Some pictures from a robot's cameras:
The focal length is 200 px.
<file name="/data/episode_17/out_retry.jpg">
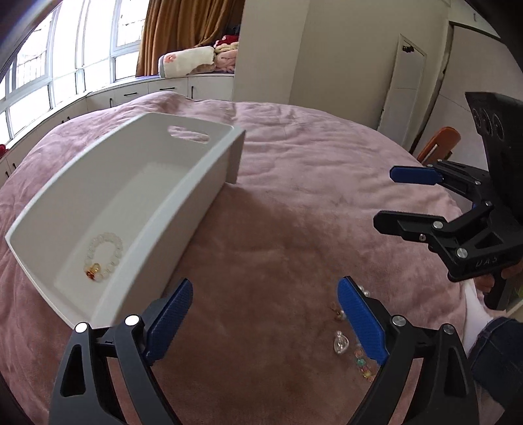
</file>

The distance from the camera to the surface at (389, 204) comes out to 15 inches.
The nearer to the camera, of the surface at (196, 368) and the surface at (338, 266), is the surface at (196, 368).
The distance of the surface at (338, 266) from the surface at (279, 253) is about 3 inches.
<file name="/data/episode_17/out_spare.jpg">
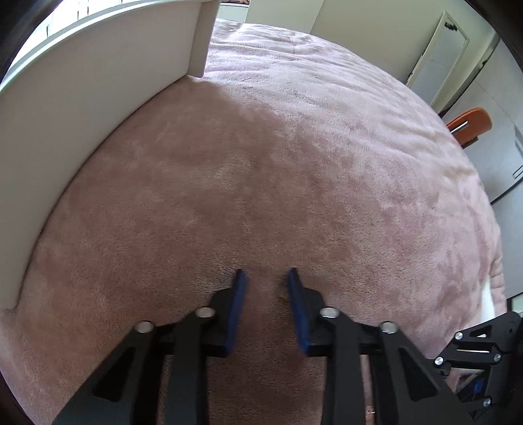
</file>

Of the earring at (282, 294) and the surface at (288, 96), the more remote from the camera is the surface at (288, 96).
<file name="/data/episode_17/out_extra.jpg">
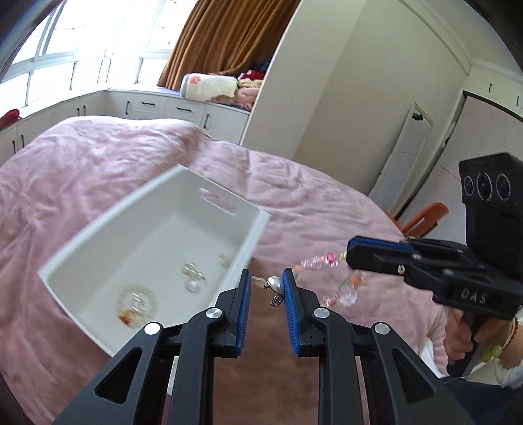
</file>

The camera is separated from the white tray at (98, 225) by 7 inches.
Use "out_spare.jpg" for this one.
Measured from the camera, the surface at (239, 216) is 5 inches away.
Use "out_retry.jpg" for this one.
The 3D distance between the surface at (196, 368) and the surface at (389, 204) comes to 17 inches.
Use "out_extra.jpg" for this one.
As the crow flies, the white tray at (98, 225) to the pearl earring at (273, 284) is 8 inches.
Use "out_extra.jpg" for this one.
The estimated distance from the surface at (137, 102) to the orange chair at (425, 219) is 90 inches.
